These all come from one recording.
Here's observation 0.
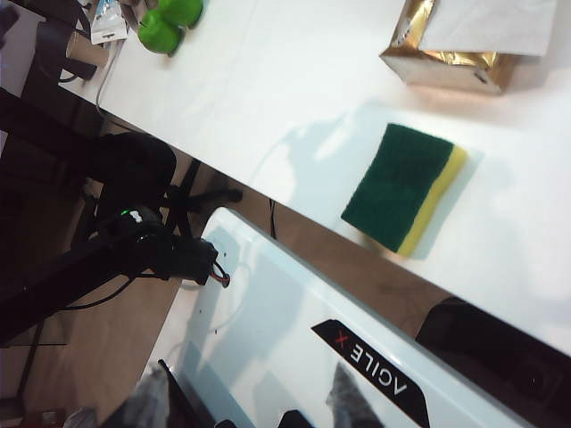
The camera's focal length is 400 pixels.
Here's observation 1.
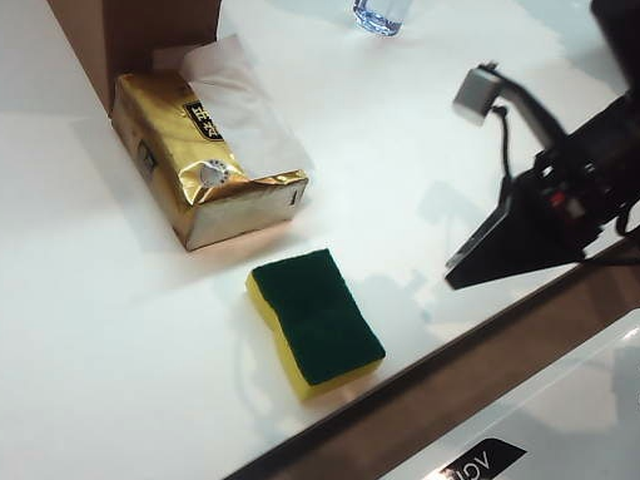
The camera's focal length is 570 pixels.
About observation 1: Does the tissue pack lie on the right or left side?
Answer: left
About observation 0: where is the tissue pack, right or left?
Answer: right
